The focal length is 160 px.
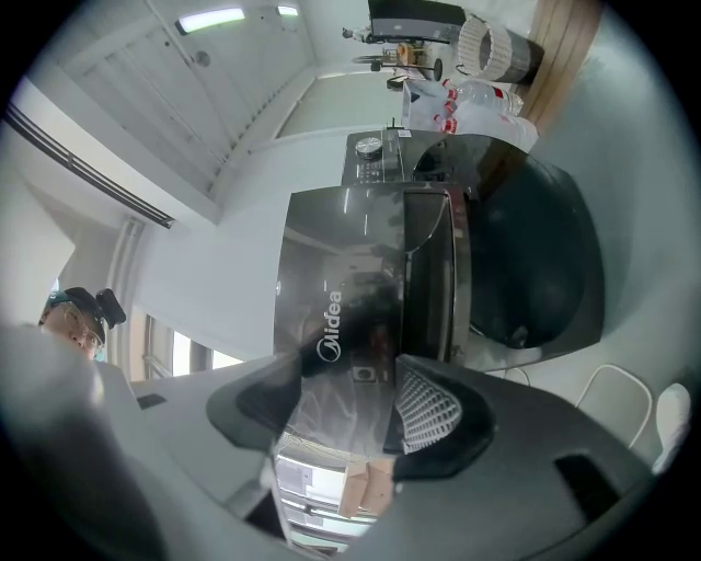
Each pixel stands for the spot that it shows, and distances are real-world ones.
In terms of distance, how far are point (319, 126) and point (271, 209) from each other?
1.557 meters

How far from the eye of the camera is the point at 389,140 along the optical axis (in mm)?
337

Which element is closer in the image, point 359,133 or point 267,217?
point 359,133

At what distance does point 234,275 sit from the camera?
3.997 ft

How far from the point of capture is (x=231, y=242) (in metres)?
1.305

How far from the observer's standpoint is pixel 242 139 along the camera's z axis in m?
1.614

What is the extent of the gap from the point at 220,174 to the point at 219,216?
0.601 metres

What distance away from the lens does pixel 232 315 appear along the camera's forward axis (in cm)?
114.1

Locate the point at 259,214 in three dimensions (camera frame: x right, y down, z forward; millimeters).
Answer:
(-804, -572, 1325)

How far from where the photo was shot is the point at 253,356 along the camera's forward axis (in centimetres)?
104.1

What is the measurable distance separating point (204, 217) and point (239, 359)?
134.1 cm

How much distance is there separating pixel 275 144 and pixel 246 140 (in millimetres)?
549

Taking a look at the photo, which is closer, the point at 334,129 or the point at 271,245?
the point at 271,245

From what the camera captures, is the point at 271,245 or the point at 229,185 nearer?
the point at 271,245

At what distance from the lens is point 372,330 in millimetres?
96

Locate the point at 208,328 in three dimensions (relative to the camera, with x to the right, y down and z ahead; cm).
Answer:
(-121.3, 43.3, 115.2)

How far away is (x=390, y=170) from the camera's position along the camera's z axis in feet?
1.032
